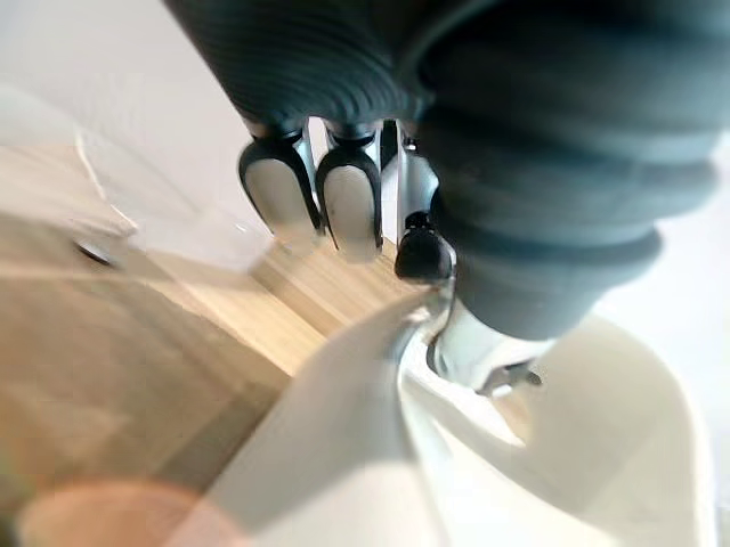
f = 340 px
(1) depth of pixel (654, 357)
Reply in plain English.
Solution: In this image, the depth of pixel (654, 357) is roughly 173 mm.
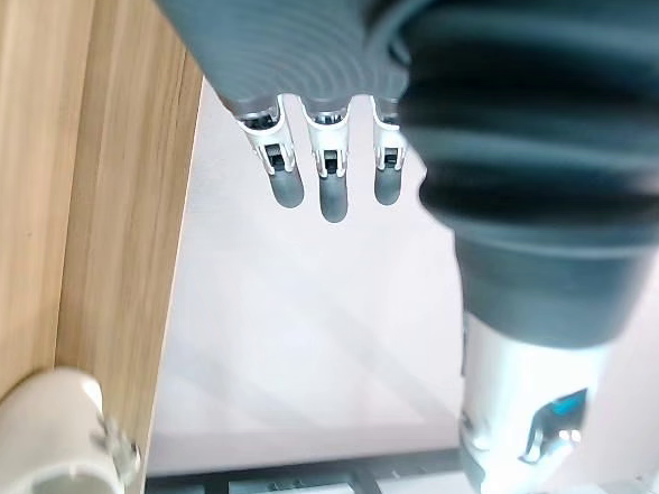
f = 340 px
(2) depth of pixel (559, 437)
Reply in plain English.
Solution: In this image, the depth of pixel (559, 437) is roughly 80 mm.
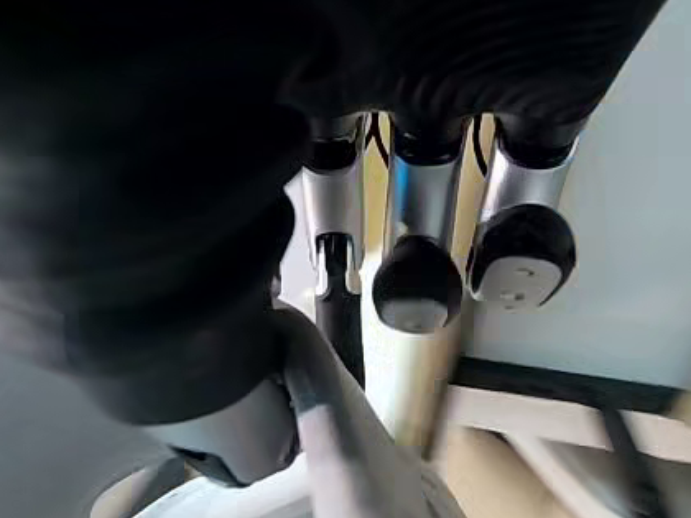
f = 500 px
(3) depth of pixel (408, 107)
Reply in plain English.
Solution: In this image, the depth of pixel (408, 107) is roughly 73 mm.
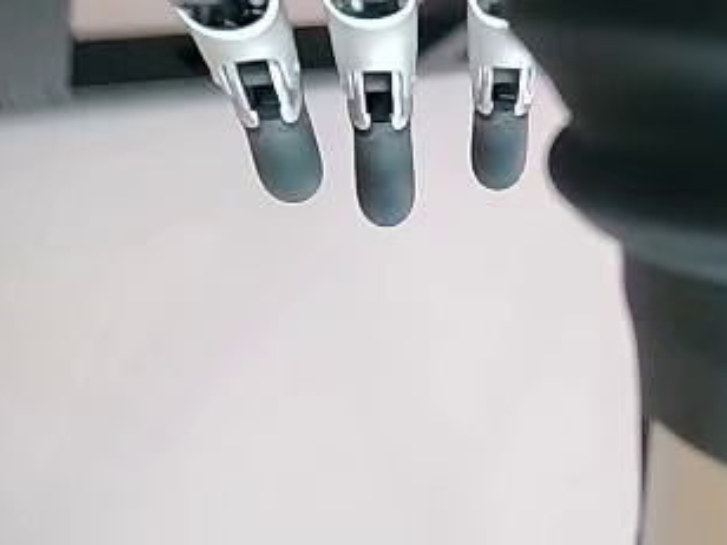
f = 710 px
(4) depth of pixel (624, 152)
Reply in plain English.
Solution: In this image, the depth of pixel (624, 152) is roughly 59 mm.
